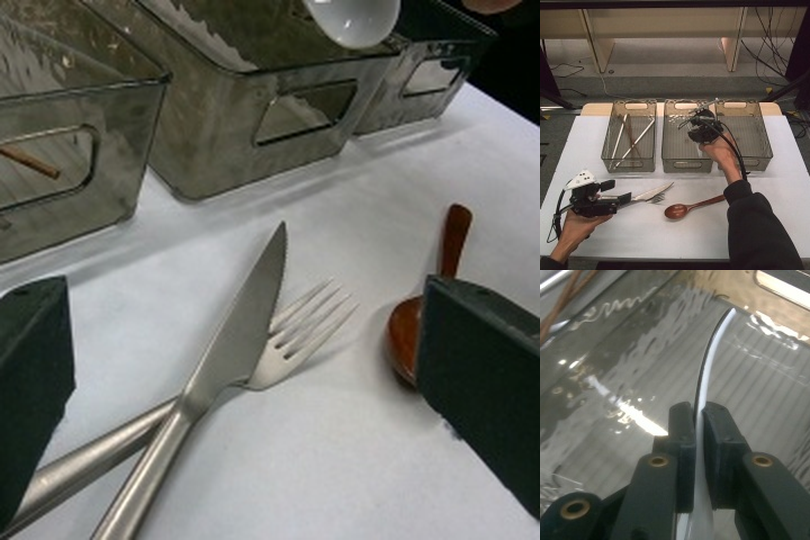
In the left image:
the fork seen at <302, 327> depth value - 9.1 inches
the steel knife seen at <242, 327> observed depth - 8.0 inches
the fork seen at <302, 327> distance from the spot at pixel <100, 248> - 4.0 inches
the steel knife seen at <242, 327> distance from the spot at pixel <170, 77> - 4.1 inches
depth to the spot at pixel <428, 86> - 16.0 inches
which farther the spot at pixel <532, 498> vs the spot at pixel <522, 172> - The spot at pixel <522, 172>
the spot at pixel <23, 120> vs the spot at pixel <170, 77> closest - The spot at pixel <23, 120>
